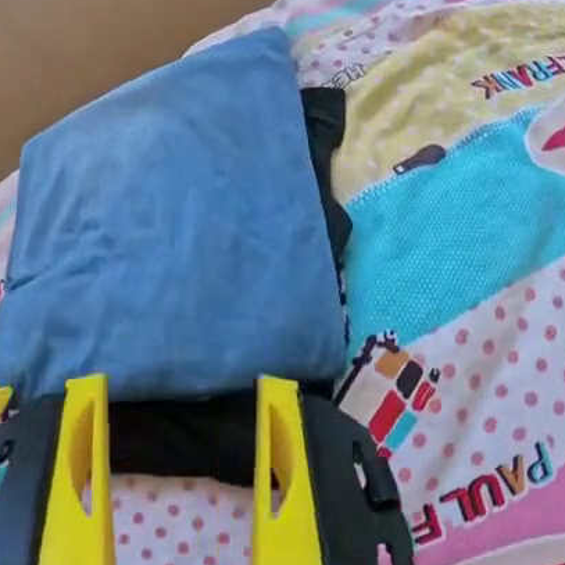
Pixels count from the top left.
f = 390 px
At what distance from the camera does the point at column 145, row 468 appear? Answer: The depth is 276 millimetres.
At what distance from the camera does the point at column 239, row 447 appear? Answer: The depth is 261 millimetres.
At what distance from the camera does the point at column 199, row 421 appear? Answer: The depth is 276 millimetres.
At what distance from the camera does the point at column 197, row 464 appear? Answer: The depth is 267 millimetres.
